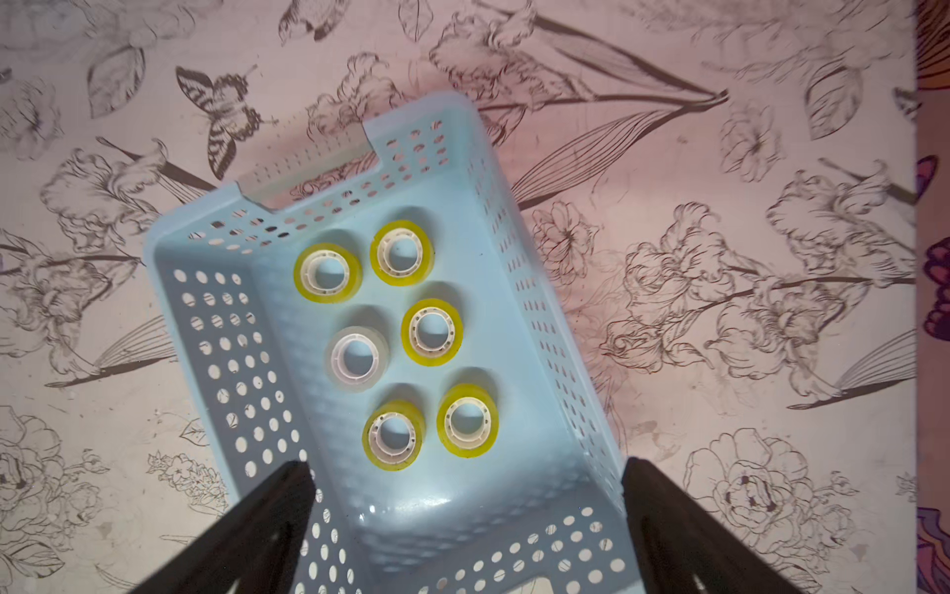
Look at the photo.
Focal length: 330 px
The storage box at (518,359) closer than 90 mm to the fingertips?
Nope.
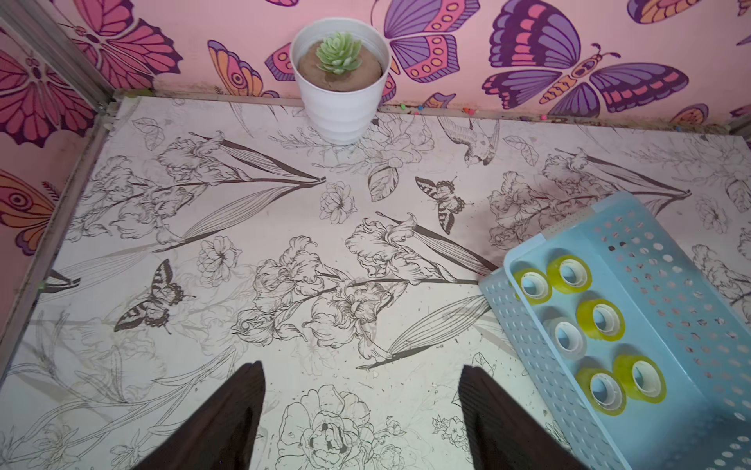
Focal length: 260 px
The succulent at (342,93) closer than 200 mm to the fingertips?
Nope.
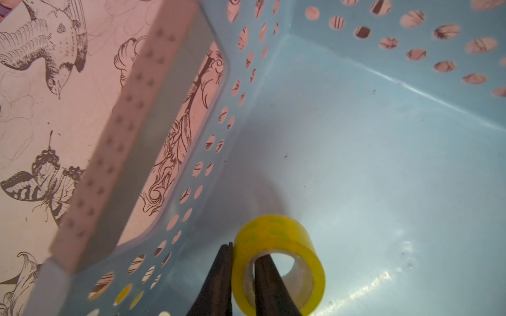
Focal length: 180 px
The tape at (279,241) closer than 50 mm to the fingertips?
Yep.
